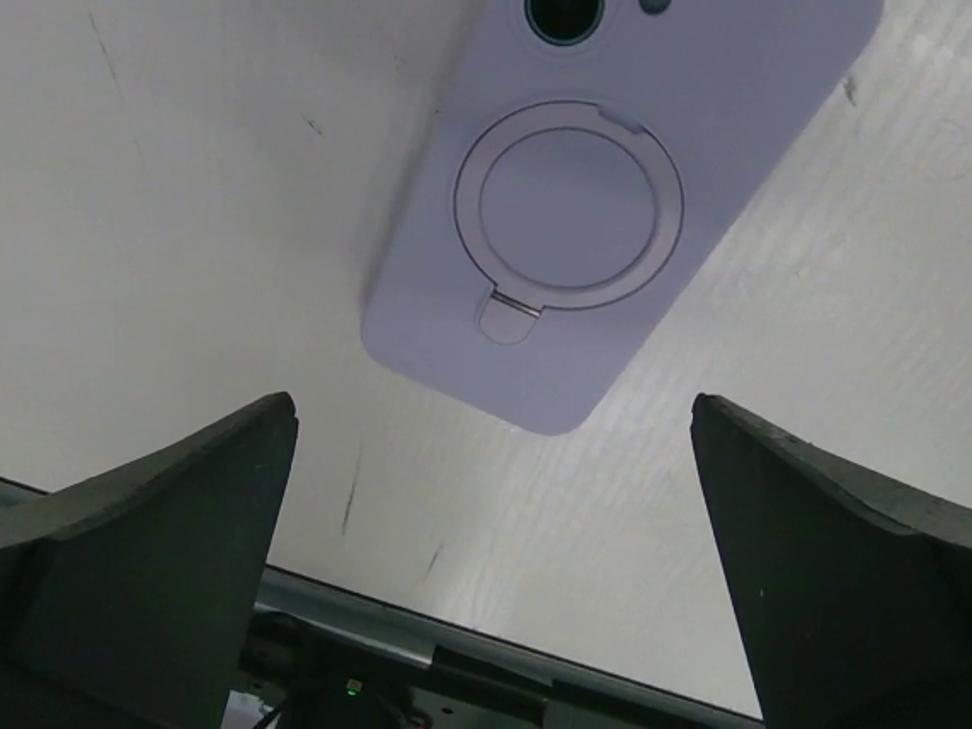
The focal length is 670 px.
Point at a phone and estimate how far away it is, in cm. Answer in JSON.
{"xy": [652, 55], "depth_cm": 14.8}
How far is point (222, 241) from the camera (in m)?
0.201
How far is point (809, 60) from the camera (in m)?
0.143
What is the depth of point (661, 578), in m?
0.262
